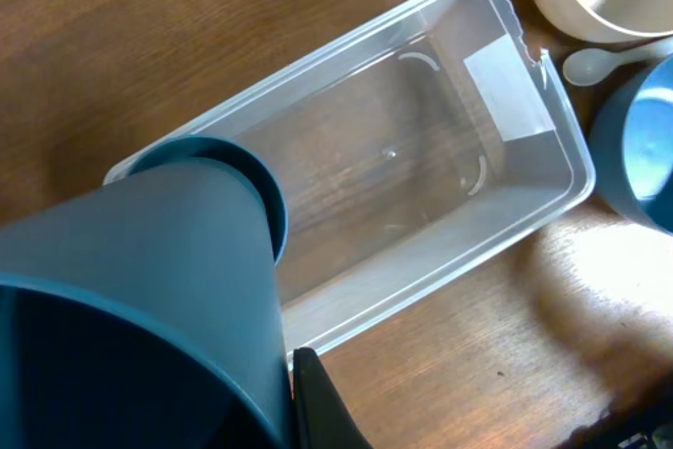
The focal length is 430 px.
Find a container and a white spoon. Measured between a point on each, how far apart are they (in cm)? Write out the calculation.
Container: pixel (410, 128), depth: about 39.6 cm
White spoon: pixel (591, 63), depth: about 39.7 cm
Gap in the image plane: about 18.3 cm
Depth gap = 39.7 - 39.6 = 0.1 cm
Straight-line distance = sqrt(gap in the image plane^2 + depth gap^2) = sqrt(18.3^2 + 0.1^2) = 18.3 cm
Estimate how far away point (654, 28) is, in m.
0.362
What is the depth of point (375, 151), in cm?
39.5
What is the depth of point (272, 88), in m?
0.289
